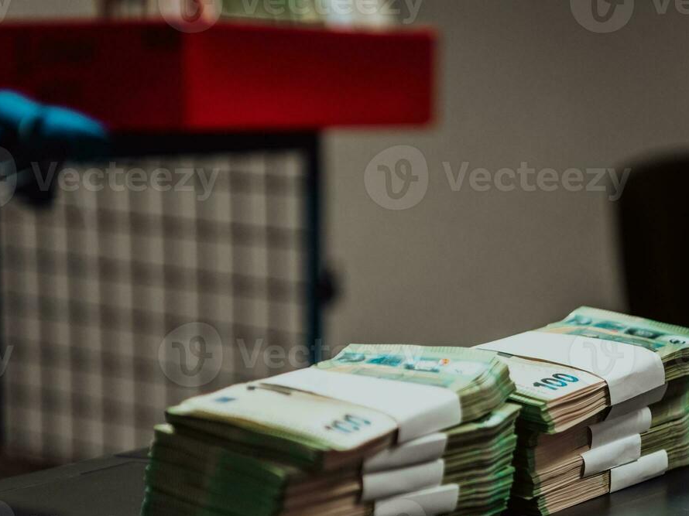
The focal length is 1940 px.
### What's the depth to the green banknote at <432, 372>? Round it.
73 cm.

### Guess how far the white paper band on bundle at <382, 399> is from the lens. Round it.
70 cm.

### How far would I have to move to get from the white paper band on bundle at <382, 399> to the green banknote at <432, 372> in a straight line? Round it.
4 cm.

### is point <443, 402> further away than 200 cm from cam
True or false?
False.

